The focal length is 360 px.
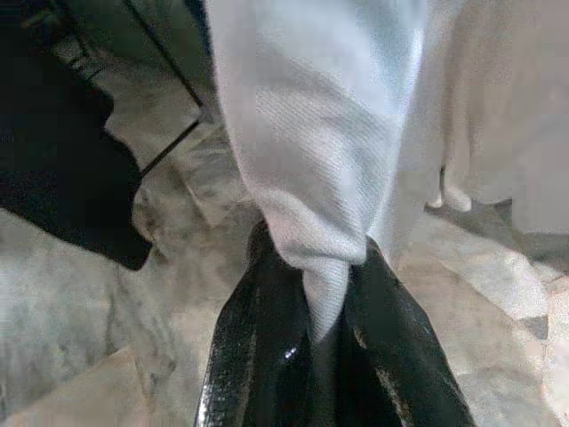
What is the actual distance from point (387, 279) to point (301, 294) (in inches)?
0.59

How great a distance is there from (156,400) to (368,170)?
32.99 inches

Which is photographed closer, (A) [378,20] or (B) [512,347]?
(A) [378,20]

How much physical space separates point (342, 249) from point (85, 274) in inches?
40.34

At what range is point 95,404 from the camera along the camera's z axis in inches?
30.17

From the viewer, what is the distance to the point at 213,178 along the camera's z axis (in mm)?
1023

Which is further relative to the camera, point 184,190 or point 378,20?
point 184,190

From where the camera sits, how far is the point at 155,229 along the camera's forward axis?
96.4 centimetres

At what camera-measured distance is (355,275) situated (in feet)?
0.207

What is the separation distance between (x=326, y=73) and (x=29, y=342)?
106.6cm

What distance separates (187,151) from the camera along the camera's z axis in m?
1.102

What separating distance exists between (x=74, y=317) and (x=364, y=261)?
99.4cm

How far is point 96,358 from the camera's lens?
2.664 ft

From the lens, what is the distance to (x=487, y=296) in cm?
74.4

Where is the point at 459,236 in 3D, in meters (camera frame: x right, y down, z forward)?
(0.393, 0.053, 0.824)

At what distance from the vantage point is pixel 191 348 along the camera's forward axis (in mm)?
781

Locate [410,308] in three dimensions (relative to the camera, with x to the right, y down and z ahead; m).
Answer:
(0.021, 0.016, 0.061)

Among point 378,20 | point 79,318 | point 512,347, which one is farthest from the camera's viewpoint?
point 79,318

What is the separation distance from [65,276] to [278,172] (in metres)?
1.059

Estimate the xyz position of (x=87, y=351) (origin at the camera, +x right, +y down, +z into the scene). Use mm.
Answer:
(-455, 317, 823)

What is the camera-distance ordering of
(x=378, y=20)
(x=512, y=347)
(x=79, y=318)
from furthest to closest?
(x=79, y=318), (x=512, y=347), (x=378, y=20)

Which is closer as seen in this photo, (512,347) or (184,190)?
(512,347)

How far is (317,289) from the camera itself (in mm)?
62
